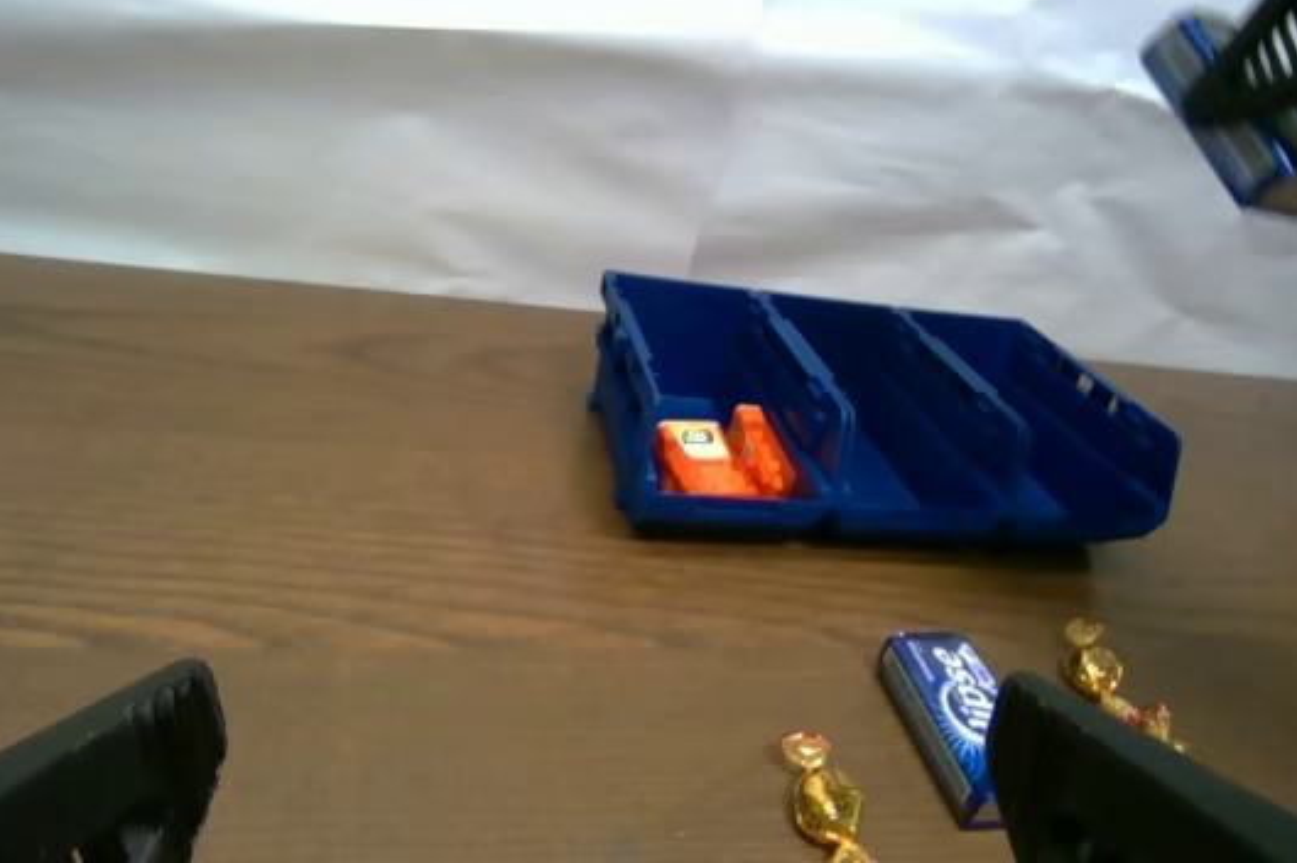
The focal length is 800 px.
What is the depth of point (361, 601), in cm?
33.4
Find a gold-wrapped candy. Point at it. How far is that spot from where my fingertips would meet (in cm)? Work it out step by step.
Where the fingertips would meet: at (591, 718), depth: about 9.6 cm
Gold-wrapped candy: at (827, 798), depth: about 27.7 cm
Forward = object depth - fingertip depth = 27.7 - 9.6 = 18.1 cm
Right of the fingertips: about 8.3 cm
Down from the fingertips: about 9.5 cm
Straight-line distance = sqrt(forward^2 + right^2 + down^2) = sqrt(18.1^2 + 8.3^2 + 9.5^2) = 22.1 cm
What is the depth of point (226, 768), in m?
0.261
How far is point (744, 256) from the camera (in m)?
0.622
